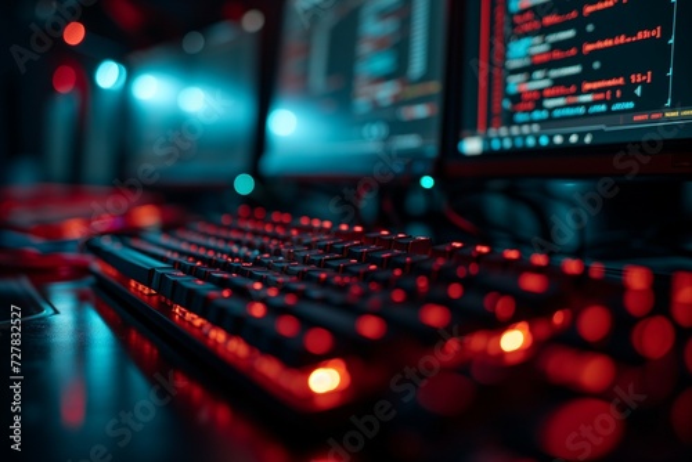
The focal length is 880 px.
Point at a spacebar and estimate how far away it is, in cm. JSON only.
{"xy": [126, 260], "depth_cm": 69.8}
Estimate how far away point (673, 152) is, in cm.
62.7
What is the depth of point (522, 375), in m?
0.51
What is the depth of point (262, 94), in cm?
102.2
